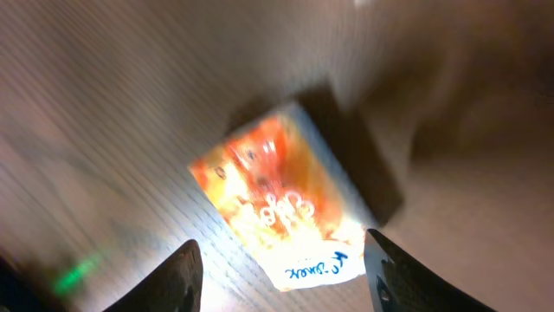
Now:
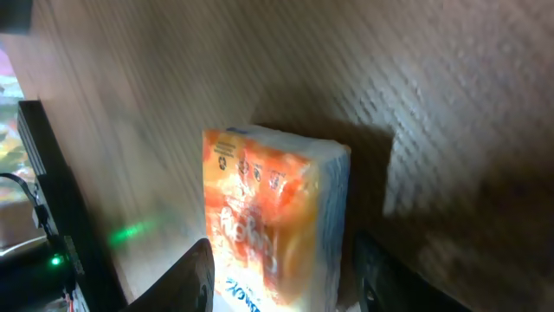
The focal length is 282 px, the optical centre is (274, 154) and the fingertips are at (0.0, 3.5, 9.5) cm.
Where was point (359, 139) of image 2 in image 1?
[305, 102]
